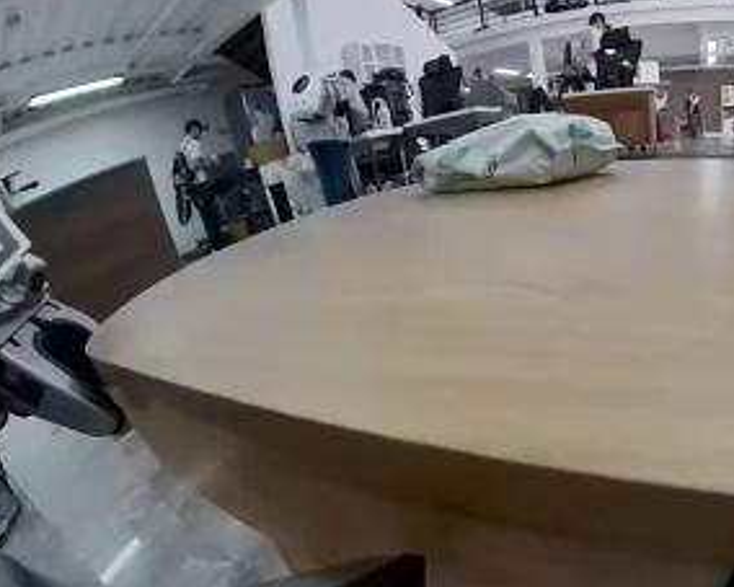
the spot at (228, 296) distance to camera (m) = 0.23
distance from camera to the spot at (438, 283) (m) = 0.14
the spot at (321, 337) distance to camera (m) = 0.12
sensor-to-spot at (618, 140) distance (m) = 2.25
